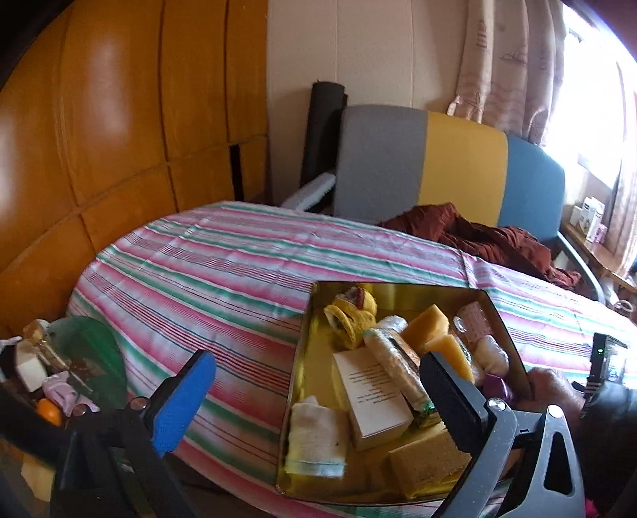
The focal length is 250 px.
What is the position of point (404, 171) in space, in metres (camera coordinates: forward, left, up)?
(0.906, -0.367, 0.447)

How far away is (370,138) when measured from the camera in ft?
2.969

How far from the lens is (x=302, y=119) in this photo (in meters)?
1.164

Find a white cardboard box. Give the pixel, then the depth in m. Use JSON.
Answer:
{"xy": [372, 398], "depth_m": 0.196}

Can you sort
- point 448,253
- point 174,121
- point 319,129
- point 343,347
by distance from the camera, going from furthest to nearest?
point 319,129 > point 174,121 > point 448,253 > point 343,347

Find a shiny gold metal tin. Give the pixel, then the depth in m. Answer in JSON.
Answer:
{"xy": [499, 326], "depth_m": 0.265}

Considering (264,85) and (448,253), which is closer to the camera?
(448,253)

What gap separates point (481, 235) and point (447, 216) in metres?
0.114

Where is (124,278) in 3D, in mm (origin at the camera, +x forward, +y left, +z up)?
(422, 428, 1)

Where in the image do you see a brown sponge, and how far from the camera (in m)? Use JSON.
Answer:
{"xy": [426, 457], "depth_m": 0.149}

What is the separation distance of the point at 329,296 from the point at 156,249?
464 millimetres

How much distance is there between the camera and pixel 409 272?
0.436 metres

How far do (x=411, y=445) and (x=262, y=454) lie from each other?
144 millimetres

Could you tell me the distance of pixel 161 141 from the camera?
627 millimetres

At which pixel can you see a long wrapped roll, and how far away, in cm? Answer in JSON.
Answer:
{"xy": [394, 366], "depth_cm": 20.8}

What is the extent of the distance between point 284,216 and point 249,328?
371 millimetres

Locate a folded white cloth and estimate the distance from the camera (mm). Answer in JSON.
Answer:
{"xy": [317, 442], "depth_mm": 176}

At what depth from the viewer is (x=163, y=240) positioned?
546 millimetres

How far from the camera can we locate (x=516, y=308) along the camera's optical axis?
353 mm

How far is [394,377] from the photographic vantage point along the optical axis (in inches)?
8.05

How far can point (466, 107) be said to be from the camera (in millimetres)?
795

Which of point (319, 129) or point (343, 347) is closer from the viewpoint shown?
point (343, 347)
